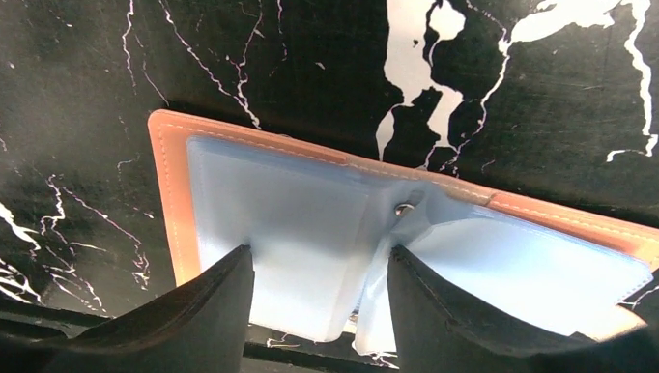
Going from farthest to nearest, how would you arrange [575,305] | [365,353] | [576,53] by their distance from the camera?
[365,353] → [575,305] → [576,53]

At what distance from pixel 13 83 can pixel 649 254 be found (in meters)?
0.201

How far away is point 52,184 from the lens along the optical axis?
0.517 ft

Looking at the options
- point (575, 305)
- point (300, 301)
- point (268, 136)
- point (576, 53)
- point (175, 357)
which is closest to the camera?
point (175, 357)

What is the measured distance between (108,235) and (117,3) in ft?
0.354

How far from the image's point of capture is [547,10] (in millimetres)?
88

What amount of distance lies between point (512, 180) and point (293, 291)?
0.089 m

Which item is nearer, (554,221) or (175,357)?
(175,357)

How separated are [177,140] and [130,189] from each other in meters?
0.039

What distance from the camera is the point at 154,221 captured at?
16.3cm

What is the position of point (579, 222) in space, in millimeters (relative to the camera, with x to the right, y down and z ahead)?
(74, 11, 123)

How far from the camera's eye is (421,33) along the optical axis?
9.6cm

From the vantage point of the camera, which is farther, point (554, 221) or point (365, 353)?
point (365, 353)

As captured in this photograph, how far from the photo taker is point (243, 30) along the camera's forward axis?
10.2cm

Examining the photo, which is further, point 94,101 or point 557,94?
point 94,101

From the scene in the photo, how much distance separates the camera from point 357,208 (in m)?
0.128

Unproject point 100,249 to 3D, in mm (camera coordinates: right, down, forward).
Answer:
(-104, 29, 186)

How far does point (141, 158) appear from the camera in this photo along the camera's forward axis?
14.0 cm

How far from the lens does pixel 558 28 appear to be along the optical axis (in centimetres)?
9.0

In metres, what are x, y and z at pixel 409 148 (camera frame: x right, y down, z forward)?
(0.022, -0.011, 0.118)

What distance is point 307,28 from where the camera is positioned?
9.9 cm

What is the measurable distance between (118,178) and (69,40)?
0.052 metres

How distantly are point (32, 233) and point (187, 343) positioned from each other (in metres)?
0.155
